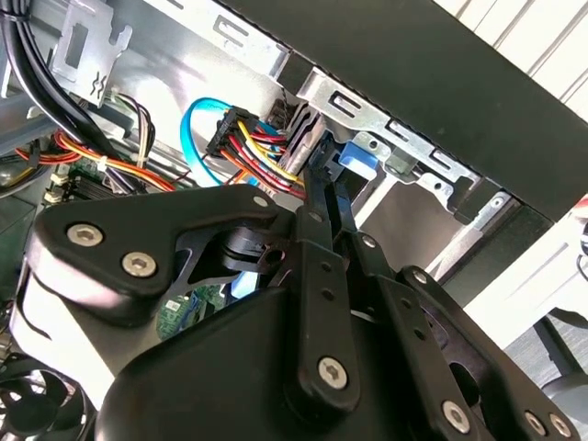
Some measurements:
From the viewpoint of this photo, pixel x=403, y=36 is 4.7 inches away.
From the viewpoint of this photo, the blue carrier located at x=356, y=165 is 6.0 inches away.
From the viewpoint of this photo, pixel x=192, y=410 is 2.1 inches away.
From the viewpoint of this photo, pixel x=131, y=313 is 2.7 inches away.
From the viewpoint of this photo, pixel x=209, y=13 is 4.7 inches away.
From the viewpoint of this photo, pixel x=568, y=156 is 5.5 inches away.
